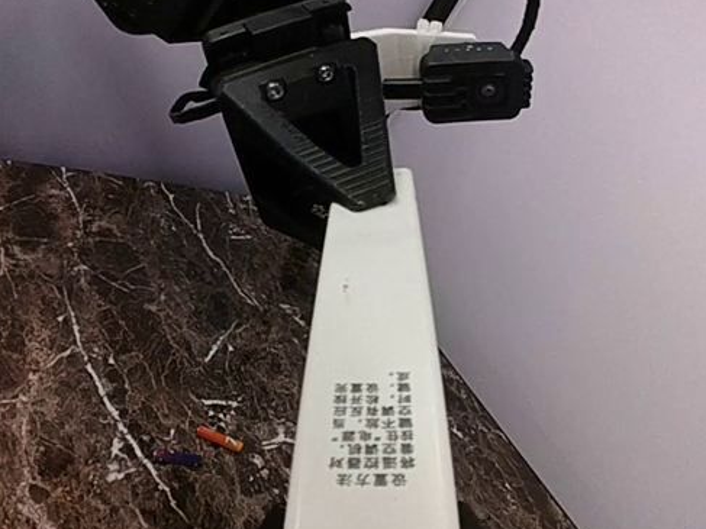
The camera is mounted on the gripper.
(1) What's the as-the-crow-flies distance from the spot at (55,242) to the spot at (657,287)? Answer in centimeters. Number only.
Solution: 73.3
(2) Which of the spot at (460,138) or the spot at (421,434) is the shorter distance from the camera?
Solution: spot at (421,434)
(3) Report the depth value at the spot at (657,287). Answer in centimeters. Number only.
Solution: 54.3
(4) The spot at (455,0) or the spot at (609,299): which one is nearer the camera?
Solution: spot at (609,299)
